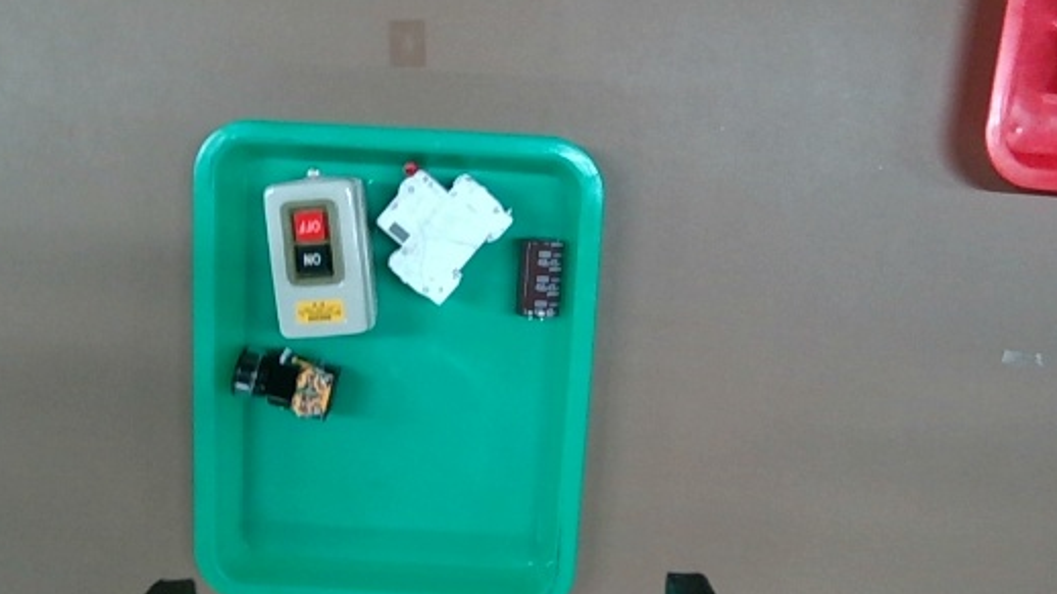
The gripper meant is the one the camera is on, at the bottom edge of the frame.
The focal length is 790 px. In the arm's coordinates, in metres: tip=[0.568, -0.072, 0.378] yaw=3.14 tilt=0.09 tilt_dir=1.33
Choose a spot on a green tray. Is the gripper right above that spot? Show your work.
Green tray: at (431, 499)
Spot straight below the gripper: (482, 285)
Gap right in the picture ≈ -0.041 m
Gap up in the picture ≈ -0.154 m
Picture right, in the arm's axes = (cos(yaw), sin(yaw)) = (cos(3.14), sin(3.14)) = (-1.000, 0.002)
Picture up, in the arm's axes = (-sin(yaw), cos(yaw)) = (-0.002, -1.000)
Move = gap right × picture right + gap up × picture up = -0.041 × (-1.000, 0.002) + (-0.154) × (-0.002, -1.000) = (0.041, 0.154) m
Goal = tip + move = (0.568, -0.072) + (0.041, 0.154) = (0.609, 0.082) m
Distance to move = √(0.041² + 0.154²) = 0.159 m
Lined up (within 0.02 m)? 0.159 ≥ 0.02, so no
